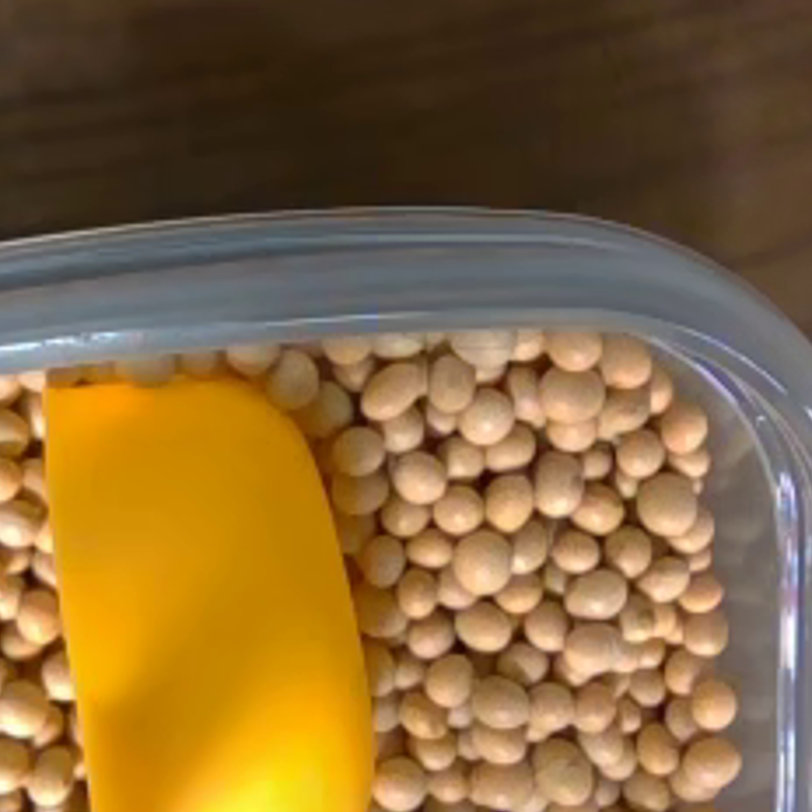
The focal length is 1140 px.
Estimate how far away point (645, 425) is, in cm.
14.1
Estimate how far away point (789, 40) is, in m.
0.177
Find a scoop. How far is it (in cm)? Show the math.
Position in the image: (201, 561)
Edges: (78, 712), (363, 674)
Span in pixels = sqrt((363 - 78)^2 + (712 - 674)^2) = 288 px
Real span: about 3.4 cm
Distance from the camera = focal length * real span / span in pixels = 1140 * 3.4 / 288 = 13.5 cm
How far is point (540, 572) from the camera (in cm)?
14.5
